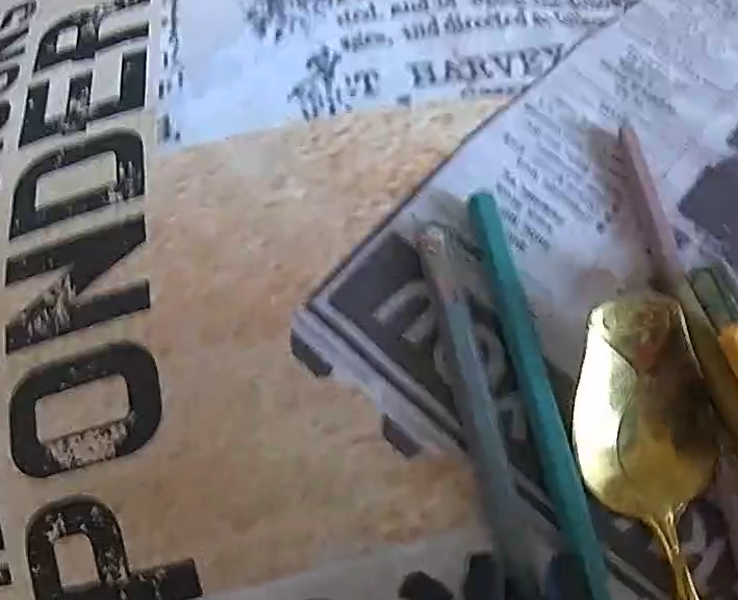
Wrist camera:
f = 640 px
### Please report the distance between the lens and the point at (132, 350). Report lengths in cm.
14.1 cm

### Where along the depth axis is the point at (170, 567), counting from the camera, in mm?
120 mm

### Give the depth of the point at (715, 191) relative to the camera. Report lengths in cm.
15.8 cm

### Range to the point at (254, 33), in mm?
184 mm

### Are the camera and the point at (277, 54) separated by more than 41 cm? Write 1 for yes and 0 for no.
0

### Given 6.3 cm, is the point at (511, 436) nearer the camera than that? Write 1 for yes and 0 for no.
0

